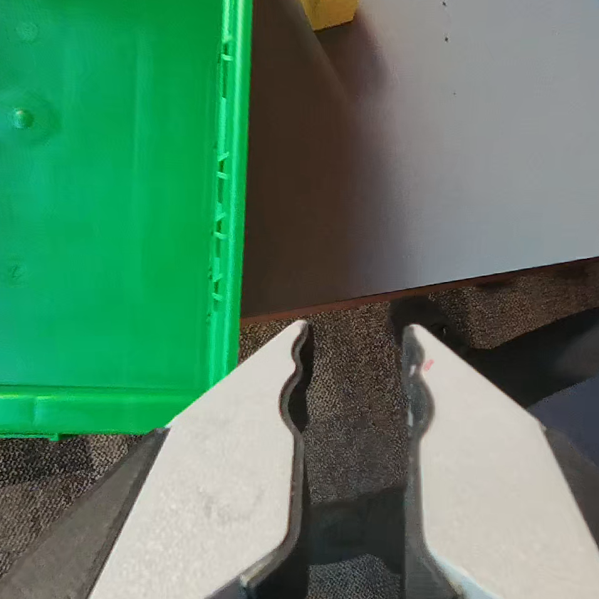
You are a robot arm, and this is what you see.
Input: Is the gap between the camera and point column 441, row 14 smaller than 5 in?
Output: no
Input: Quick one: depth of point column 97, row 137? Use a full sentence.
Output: Point column 97, row 137 appears at a camera distance of 11.1 in.
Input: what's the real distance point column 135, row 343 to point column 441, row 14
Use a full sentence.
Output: The direct distance between point column 135, row 343 and point column 441, row 14 works out to 10.2 in.
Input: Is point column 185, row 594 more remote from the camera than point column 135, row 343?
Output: no
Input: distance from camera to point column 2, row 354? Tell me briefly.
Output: Point column 2, row 354 is at a depth of 10.1 in.
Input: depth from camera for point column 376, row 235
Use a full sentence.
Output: The camera is separated from point column 376, row 235 by 11.5 in.
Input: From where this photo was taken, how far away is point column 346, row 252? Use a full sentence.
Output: Along the camera's viewing axis, point column 346, row 252 is 11.4 in out.
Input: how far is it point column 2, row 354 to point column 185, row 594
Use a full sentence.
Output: Point column 2, row 354 and point column 185, row 594 are 9.0 in apart.
